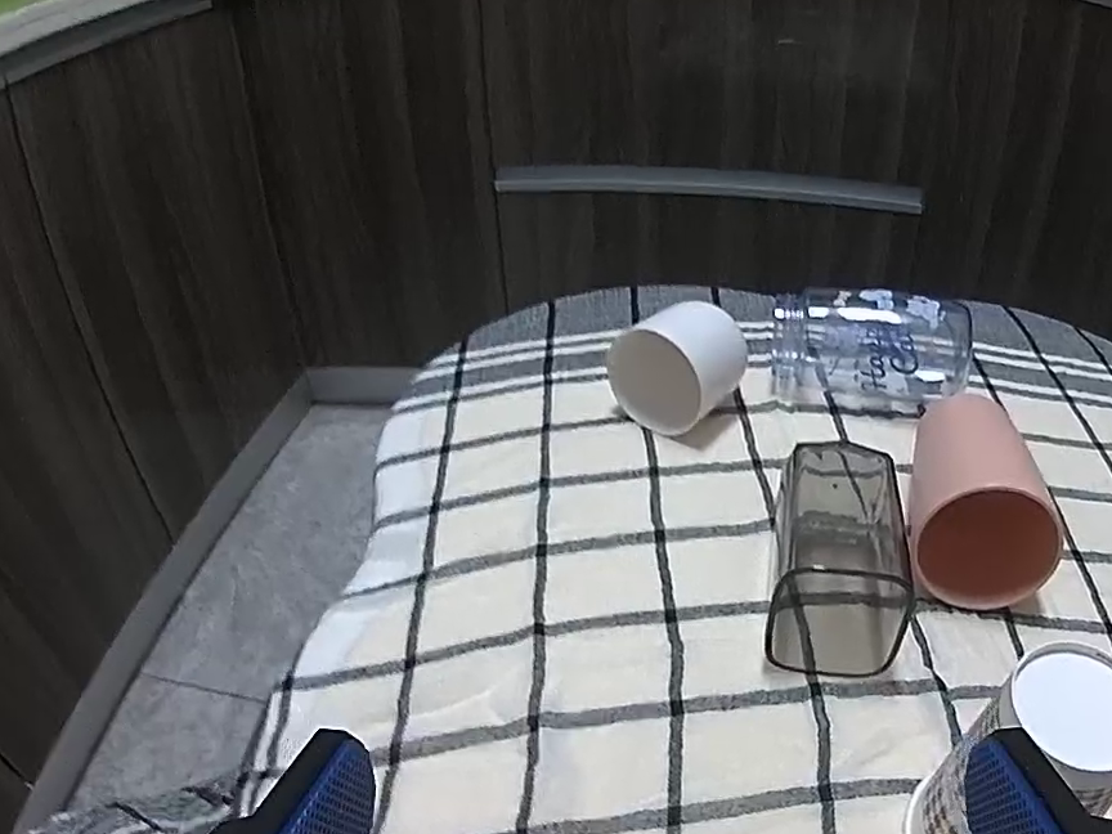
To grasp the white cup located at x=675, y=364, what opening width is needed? About 0.085 meters
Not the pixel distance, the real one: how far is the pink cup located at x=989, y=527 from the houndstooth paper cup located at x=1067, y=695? About 0.166 meters
